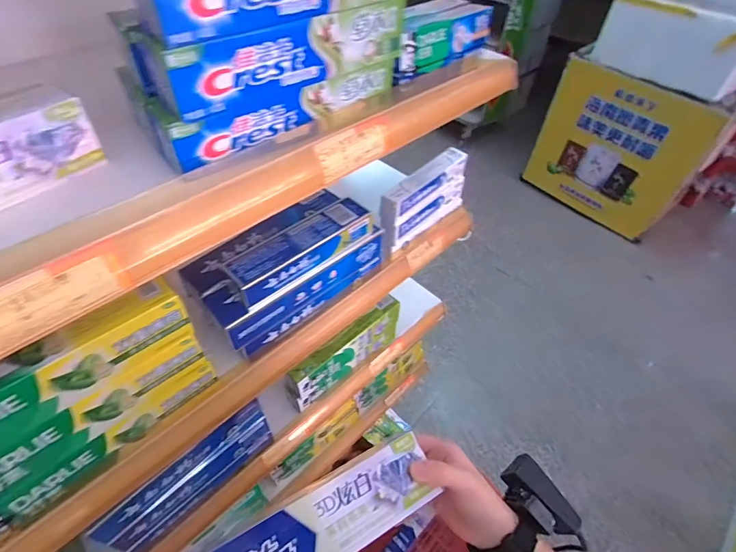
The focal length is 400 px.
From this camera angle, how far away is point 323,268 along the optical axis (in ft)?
1.577

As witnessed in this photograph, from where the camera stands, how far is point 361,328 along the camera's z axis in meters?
0.683

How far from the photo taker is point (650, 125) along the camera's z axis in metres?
1.844

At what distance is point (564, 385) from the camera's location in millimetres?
1771

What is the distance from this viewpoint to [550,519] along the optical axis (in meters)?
0.357

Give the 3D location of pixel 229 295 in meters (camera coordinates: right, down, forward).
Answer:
(-0.151, 0.022, 0.442)

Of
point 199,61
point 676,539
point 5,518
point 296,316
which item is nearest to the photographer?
point 199,61

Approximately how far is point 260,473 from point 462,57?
67.0cm

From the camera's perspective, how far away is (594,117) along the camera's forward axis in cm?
199.7

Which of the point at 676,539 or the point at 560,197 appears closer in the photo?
the point at 676,539

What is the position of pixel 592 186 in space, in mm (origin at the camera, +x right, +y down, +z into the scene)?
(1256, -502, 2259)

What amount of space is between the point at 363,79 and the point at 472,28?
16.7 centimetres

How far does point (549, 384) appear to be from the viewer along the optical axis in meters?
1.812

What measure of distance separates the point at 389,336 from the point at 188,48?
0.594 m

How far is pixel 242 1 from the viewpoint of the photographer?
26.2 cm

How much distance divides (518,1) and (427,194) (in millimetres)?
2317

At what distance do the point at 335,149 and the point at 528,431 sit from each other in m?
1.526

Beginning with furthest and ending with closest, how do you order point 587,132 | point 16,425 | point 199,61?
point 587,132
point 16,425
point 199,61

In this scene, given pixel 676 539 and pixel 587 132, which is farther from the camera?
pixel 587 132

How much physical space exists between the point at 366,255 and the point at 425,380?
3.923ft

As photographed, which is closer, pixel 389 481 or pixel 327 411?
pixel 389 481

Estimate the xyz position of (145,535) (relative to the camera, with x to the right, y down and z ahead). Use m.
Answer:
(-0.292, 0.341, 0.530)

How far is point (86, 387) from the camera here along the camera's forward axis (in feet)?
1.092
